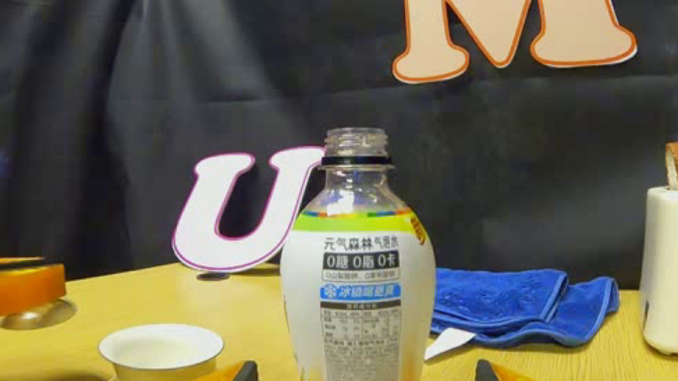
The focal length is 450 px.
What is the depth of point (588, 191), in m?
0.657
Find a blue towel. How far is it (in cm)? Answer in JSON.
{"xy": [496, 307], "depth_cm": 51.2}
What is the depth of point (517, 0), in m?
0.668
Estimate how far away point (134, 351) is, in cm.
25.8
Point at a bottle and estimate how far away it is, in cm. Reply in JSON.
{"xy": [359, 262], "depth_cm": 16.9}
